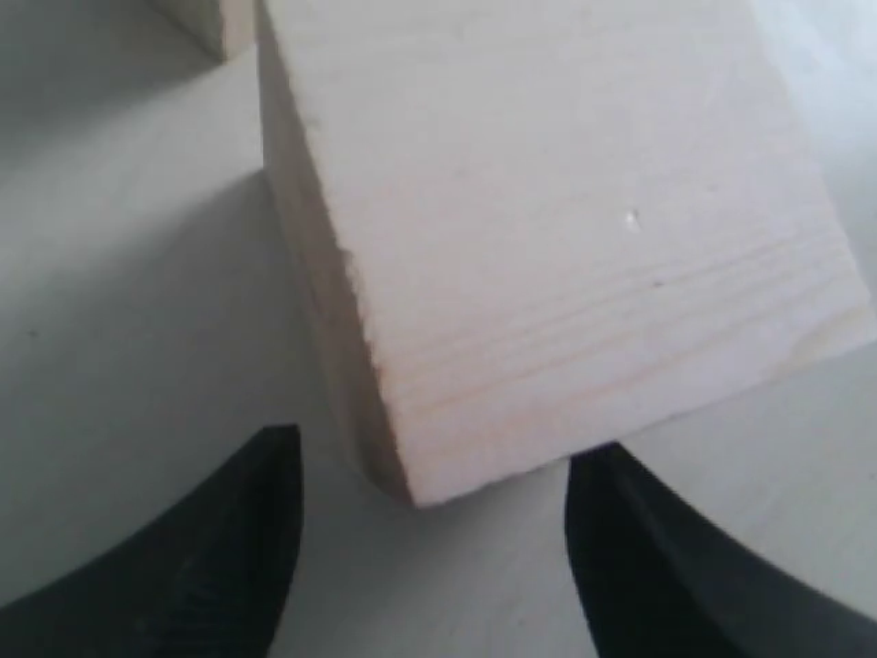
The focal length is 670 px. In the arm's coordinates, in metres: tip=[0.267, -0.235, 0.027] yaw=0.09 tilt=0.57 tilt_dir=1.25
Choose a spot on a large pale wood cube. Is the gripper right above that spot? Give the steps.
Large pale wood cube: at (565, 232)
Spot straight below the gripper: (397, 459)
Error right in the image ≈ 0.006 m
Error up in the image ≈ 0.037 m
Image right, in the arm's axes = (cos(yaw), sin(yaw)) = (cos(0.09), sin(0.09)) = (0.996, 0.090)
Image up, in the arm's axes = (-sin(yaw), cos(yaw)) = (-0.090, 0.996)
Move = error right * image right + error up * image up = 0.006 * (0.996, 0.090) + 0.037 * (-0.090, 0.996) = (0.003, 0.037) m
Target = tip + move = (0.267, -0.235) + (0.003, 0.037) = (0.270, -0.198) m
Distance to move = sqrt(0.003^2 + 0.037^2) = 0.037 m
Lined up (within 0.02 m)? 0.037 >= 0.02, so no
